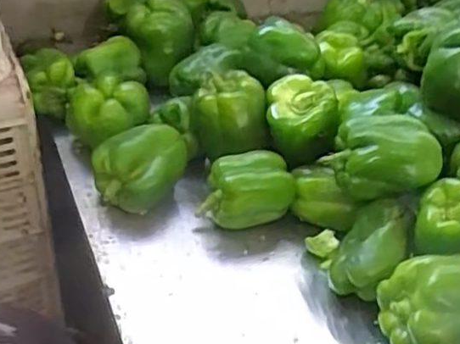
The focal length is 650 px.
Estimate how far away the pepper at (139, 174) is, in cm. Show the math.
Opposite edges: (91, 162), (187, 162)
Actual span ≈ 10.6 cm
Span in the image = 187 - 91 = 96 px
Distance = focal length × actual span / span in the image = 650 × 10.6 / 96 = 71.8 cm
